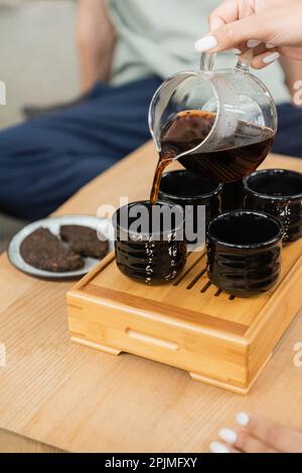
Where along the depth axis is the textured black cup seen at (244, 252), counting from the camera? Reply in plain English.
The z-distance from the camera to the textured black cup seen at (244, 252) is 933 mm.

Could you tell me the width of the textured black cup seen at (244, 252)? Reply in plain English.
Edge to edge, the textured black cup seen at (244, 252) spans 63 mm.

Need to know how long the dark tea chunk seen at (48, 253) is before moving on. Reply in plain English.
Tip to tip, the dark tea chunk seen at (48, 253) measures about 66 mm.

